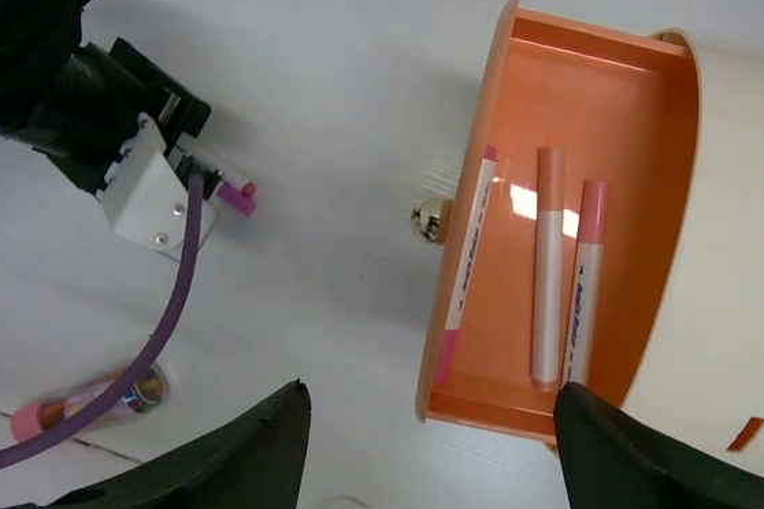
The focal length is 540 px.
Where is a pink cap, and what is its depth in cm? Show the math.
Position in the image: (594, 192)
Edge pixels: (591, 243), (596, 181)
Size in the image = √((596 - 591)² + (243 - 181)²) = 62 px
Physical size ≈ 2.9 cm
Depth = focal length × physical size / size in the image = 540 × 2.9 / 62 = 25.3 cm
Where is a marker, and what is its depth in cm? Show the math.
Position in the image: (552, 160)
Edge pixels: (545, 390), (553, 148)
Size in the image = √((553 - 545)² + (390 - 148)²) = 242 px
Physical size ≈ 12.0 cm
Depth = focal length × physical size / size in the image = 540 × 12.0 / 242 = 26.8 cm
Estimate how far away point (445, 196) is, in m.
0.443
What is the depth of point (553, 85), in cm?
25.3
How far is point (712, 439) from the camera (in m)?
0.227
